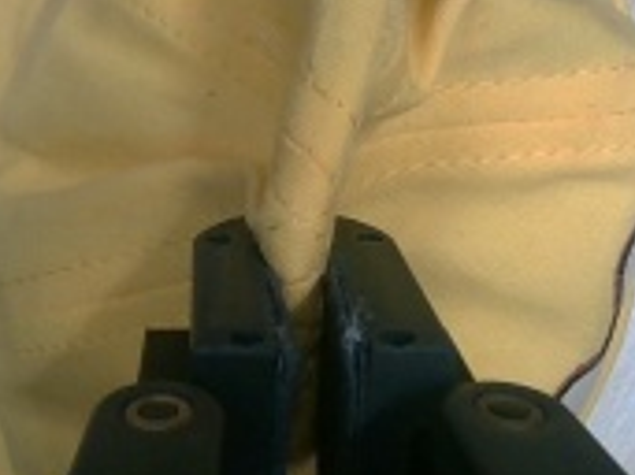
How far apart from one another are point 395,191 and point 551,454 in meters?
0.075

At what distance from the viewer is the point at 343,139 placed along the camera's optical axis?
9.8 centimetres

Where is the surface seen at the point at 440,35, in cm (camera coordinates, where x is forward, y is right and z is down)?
(13.9, 2.0, -3.4)

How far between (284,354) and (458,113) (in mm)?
72

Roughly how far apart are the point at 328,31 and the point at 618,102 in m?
0.067

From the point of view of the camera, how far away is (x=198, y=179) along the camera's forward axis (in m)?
0.135

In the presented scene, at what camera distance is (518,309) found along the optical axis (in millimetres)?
140

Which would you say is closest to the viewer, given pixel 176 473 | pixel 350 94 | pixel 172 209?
pixel 176 473

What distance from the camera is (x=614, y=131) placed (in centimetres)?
14.4

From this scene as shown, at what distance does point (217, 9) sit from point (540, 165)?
6.2 centimetres

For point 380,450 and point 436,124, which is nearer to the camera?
point 380,450

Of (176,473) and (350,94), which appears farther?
(350,94)

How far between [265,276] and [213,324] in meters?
0.014

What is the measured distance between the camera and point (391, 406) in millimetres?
81

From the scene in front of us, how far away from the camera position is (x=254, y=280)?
0.310ft

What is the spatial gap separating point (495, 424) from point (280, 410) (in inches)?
0.84

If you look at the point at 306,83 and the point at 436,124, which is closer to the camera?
the point at 306,83

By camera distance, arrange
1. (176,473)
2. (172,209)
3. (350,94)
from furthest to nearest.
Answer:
(172,209) > (350,94) > (176,473)

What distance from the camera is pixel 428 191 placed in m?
0.139

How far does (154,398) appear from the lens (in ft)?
0.244

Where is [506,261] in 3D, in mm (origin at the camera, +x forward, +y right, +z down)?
(138, 31, 4)

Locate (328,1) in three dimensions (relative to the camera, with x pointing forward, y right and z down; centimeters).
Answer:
(9.9, 0.1, -2.8)

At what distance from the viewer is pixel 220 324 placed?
0.084 metres
